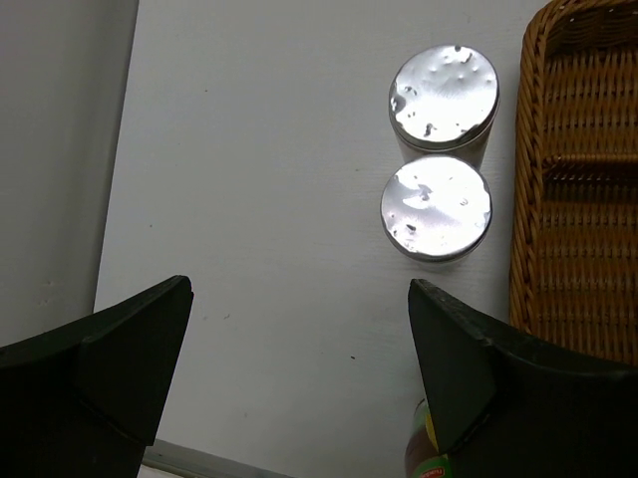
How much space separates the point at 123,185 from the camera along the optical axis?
1.546ft

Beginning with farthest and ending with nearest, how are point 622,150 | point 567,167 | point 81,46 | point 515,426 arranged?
point 81,46 → point 622,150 → point 567,167 → point 515,426

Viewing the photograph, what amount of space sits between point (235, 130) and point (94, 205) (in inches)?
8.87

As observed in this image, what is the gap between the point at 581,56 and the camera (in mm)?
317

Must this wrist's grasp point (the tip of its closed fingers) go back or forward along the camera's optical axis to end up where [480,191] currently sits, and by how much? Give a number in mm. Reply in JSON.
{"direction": "forward", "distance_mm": 50}

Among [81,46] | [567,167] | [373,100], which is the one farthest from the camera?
[81,46]

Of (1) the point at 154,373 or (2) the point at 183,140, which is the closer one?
(1) the point at 154,373

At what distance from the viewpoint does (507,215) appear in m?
0.330

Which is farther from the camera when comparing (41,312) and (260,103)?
(41,312)

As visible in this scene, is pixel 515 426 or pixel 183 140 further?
pixel 183 140

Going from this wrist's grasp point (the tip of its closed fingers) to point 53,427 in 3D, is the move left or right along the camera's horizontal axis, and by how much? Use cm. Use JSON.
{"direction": "left", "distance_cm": 4.4}

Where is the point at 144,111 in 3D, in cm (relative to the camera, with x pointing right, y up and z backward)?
(-20.4, 16.1, -47.4)

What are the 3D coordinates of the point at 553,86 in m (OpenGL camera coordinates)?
(0.202, 0.130, -0.322)

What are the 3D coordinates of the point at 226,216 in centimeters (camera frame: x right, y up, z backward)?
(-9.0, 2.8, -41.8)

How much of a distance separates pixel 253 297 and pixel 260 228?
0.070m

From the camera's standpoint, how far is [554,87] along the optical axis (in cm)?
32.1

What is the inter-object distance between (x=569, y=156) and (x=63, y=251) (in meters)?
0.534

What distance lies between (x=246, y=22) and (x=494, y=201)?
1.088ft

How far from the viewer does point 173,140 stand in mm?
453

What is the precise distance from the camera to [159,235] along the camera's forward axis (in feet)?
1.458

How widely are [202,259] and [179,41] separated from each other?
268 mm

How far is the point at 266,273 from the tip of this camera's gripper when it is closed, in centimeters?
24.9

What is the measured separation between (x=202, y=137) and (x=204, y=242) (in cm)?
11.9

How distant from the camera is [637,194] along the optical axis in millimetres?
299

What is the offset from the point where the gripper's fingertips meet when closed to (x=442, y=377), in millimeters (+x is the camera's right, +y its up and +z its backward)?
(42, -21, 40)

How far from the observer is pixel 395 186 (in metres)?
0.214

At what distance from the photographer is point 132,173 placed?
469 mm
